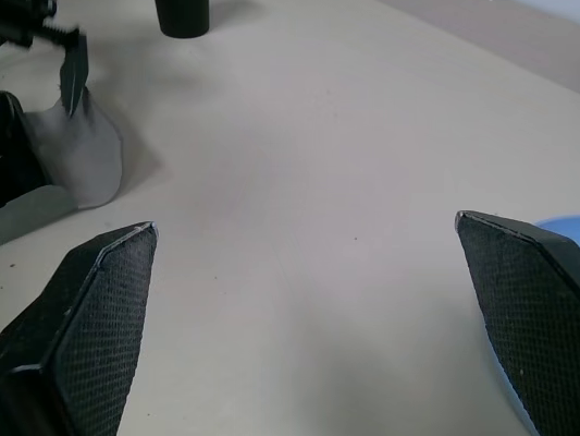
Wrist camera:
[request] In this photo, does the surface at <212, 43> lie less than 20 cm from the point the shot was taken from?
1. Yes
2. No
[reply] 2
[request] Find the depth of the surface at <142, 198>.
1. 19.4 cm
2. 47.7 cm
3. 30.4 cm
[reply] 3
[request] Which one is farther, camera-wise: the surface at <492, 246> or the surface at <75, 133>?
1. the surface at <75, 133>
2. the surface at <492, 246>
[reply] 1
[request] Checking: how far is the surface at <554, 360> from my camera right now?
1. 7.0 cm
2. 16.1 cm
3. 10.7 cm
[reply] 1
[request] how far is it the surface at <554, 360> to the surface at <75, 133>
1. 65.1 cm
2. 117.4 cm
3. 36.1 cm
4. 211.7 cm
[reply] 3
[request] How far is the surface at <84, 143> from the surface at <139, 274>?
1. 14.6 cm
2. 10.4 cm
3. 29.3 cm
4. 20.7 cm
[reply] 3
[request] How far is it from the surface at <492, 246> over to the surface at <142, 198>?
1. 16.6 cm
2. 26.2 cm
[reply] 2
